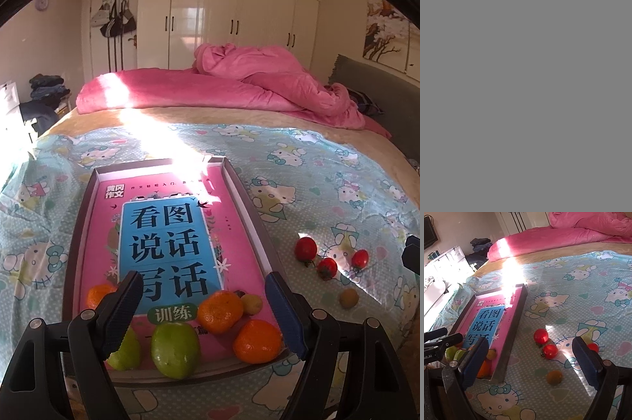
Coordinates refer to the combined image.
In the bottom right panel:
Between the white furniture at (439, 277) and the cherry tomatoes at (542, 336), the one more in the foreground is the cherry tomatoes.
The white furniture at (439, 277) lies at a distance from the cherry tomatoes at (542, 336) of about 148.6 centimetres.
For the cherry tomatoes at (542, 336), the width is 3.1 centimetres.
